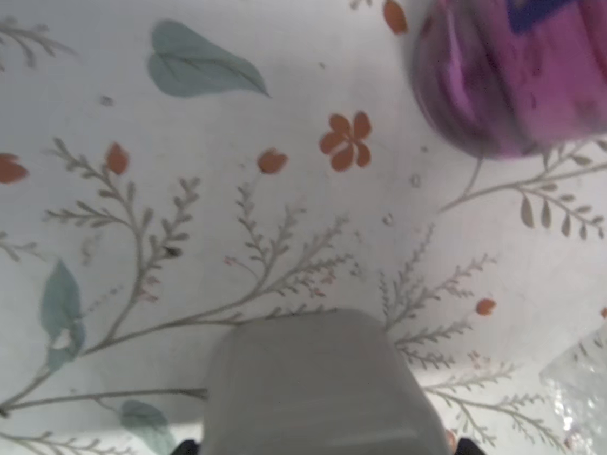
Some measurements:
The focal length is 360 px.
[INFO] the point at (21, 147) camera distance: 4.0 inches
[INFO] the point at (169, 19) observed depth: 4.1 inches
[INFO] line length the point at (75, 205) to the point at (210, 1): 2.5 inches
[INFO] estimated depth of the point at (75, 205): 4.1 inches
[INFO] the point at (191, 15) observed depth: 4.1 inches
